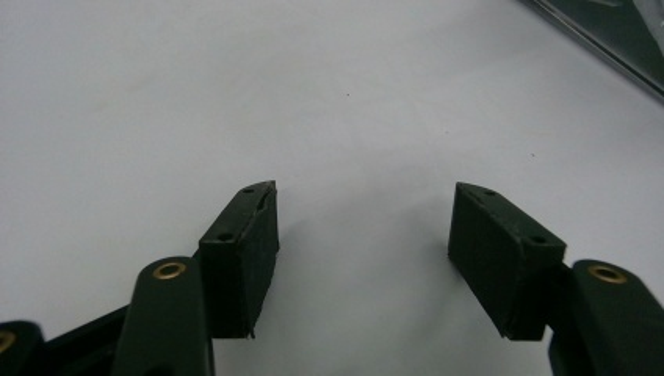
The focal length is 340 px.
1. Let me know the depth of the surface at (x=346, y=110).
Around 13.9 cm.
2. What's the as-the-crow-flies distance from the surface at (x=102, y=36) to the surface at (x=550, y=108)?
Around 20.6 cm.
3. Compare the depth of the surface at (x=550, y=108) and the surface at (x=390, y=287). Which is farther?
The surface at (x=550, y=108).
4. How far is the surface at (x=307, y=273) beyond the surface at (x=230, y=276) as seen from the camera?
Around 3.8 cm.
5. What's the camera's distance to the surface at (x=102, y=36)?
Around 16.2 cm.
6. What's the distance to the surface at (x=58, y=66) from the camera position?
Around 15.1 cm.
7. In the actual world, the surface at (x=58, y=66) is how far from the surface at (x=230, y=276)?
Around 15.1 cm.
